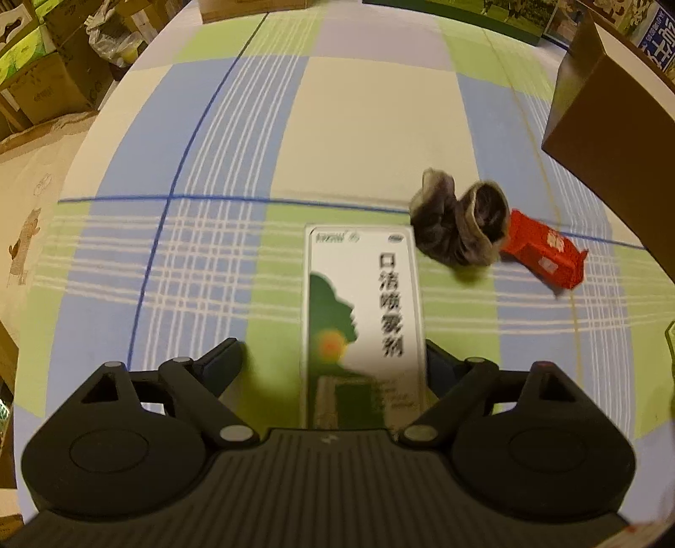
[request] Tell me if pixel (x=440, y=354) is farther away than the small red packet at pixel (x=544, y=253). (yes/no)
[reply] no
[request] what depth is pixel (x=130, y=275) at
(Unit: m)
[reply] 0.174 metres
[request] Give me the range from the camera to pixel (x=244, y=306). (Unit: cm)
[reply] 17.0 centimetres
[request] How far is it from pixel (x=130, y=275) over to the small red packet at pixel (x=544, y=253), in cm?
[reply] 26.3 centimetres
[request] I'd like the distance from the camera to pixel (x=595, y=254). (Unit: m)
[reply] 0.189 metres
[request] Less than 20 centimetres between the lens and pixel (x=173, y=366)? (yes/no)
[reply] yes
